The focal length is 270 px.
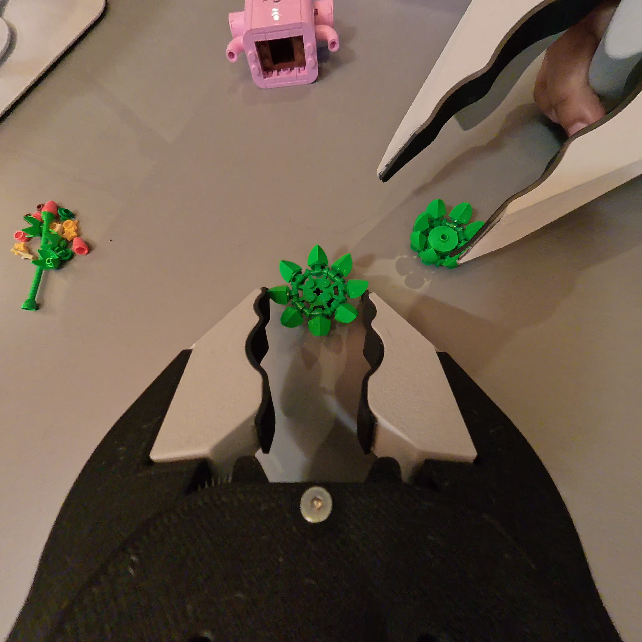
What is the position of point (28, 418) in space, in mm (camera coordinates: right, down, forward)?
(-169, 56, 156)

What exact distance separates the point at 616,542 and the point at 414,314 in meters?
0.13

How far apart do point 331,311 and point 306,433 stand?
0.07m

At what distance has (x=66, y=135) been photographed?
210mm

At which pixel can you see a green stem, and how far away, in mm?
(48,239), 180 mm

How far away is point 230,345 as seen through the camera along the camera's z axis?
95 mm

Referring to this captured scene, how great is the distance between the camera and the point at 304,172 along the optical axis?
0.18 metres

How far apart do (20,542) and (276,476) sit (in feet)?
0.45

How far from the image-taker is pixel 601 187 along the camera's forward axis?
0.09m

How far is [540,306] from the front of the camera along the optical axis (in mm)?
147

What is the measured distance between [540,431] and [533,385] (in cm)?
2.2

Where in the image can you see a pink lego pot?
[281, 45]

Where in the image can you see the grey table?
[174,156]

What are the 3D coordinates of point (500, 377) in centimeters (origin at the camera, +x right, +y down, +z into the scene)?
(9.3, 2.9, 14.0)

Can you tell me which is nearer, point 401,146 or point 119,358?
point 401,146

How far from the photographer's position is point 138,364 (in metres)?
0.16

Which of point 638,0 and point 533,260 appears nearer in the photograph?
point 638,0

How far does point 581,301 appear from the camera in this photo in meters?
0.15

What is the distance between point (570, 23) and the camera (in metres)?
0.10

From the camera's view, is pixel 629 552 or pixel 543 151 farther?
pixel 543 151
